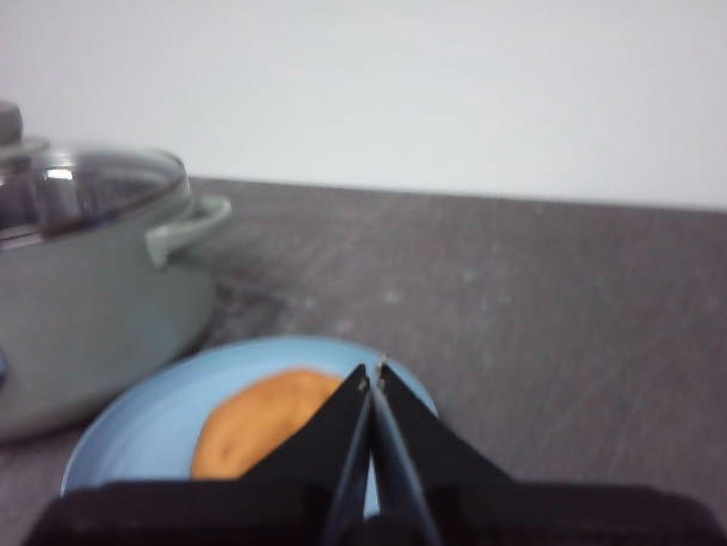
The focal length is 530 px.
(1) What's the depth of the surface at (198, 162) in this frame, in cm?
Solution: Looks like 91.0 cm.
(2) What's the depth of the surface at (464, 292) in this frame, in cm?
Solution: Looks like 50.1 cm.
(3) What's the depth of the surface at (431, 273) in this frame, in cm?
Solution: Looks like 54.0 cm.
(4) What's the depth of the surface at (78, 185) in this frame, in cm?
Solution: Looks like 45.2 cm.
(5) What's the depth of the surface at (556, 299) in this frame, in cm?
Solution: Looks like 48.0 cm.
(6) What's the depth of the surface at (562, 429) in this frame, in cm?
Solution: Looks like 32.9 cm.
